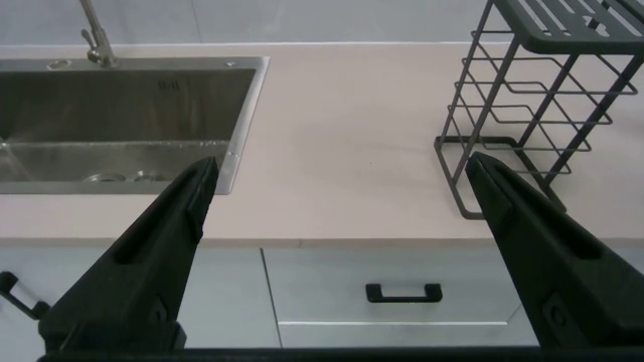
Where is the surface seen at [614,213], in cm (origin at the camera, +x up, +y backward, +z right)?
(-3.1, -36.6, 32.7)

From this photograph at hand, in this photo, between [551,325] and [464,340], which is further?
[464,340]

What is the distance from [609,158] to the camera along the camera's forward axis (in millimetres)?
441

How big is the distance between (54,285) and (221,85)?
43.1cm

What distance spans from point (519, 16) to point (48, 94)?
0.828 m

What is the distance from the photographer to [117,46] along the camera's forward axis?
748 millimetres

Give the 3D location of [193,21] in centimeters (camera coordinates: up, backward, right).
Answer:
(36.1, -72.5, -27.9)

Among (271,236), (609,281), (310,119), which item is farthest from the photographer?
(310,119)

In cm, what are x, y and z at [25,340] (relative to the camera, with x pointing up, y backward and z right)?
(-25.8, -55.2, -49.1)

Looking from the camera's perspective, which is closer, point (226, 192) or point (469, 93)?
point (226, 192)

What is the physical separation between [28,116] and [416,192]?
0.812 meters

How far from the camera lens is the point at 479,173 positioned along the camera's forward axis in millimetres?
118

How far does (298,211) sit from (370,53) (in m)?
0.485

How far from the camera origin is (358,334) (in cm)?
52.6

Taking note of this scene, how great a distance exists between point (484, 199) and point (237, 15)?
0.749m

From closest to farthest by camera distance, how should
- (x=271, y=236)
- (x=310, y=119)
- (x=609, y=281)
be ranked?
(x=609, y=281) < (x=271, y=236) < (x=310, y=119)

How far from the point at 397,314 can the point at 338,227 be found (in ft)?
0.713

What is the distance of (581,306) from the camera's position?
0.072 m

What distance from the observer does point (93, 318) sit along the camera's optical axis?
0.212 feet

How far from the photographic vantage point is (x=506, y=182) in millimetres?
107

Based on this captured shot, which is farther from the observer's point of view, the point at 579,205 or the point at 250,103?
the point at 250,103

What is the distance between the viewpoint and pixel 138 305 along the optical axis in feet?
0.230

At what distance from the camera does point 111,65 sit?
662 mm
